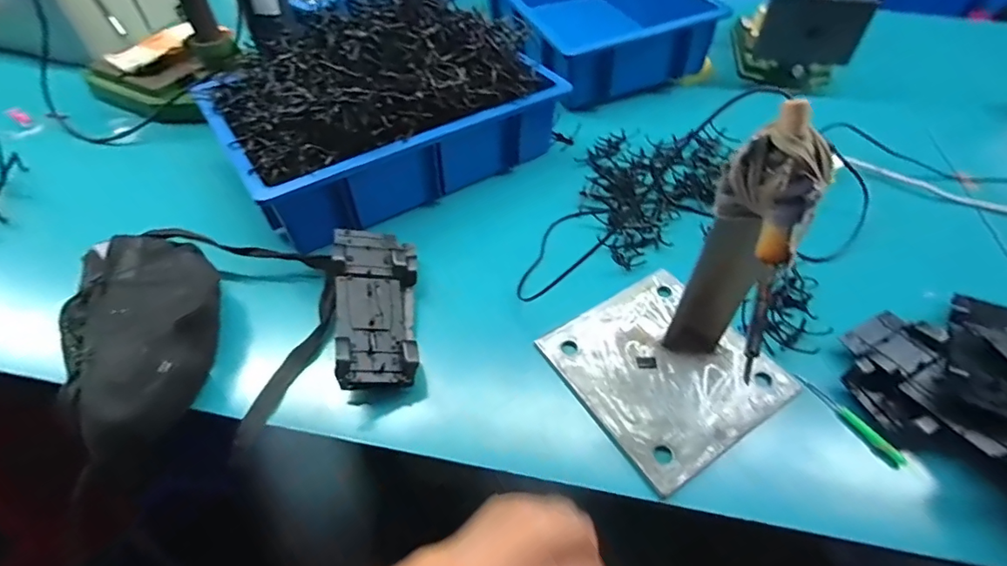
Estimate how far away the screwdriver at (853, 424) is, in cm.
47.5
